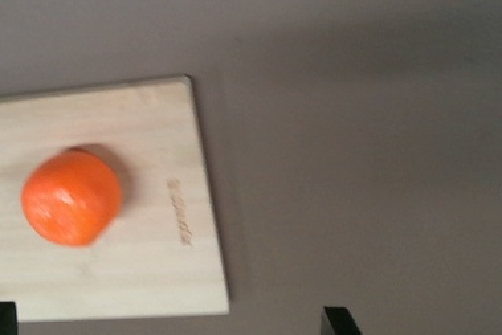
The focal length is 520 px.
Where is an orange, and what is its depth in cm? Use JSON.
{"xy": [72, 193], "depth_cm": 37.2}
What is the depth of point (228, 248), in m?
0.473
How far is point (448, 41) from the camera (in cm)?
36.8
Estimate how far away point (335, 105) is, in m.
0.398
